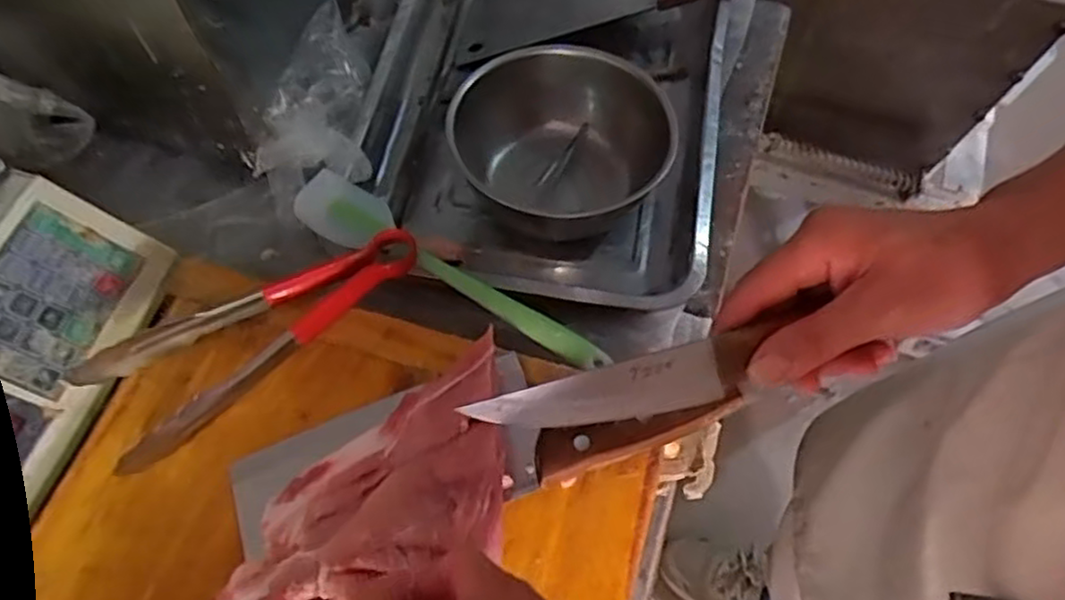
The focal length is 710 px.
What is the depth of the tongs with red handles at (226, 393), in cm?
47.6
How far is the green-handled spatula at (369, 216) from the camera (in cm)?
49.0
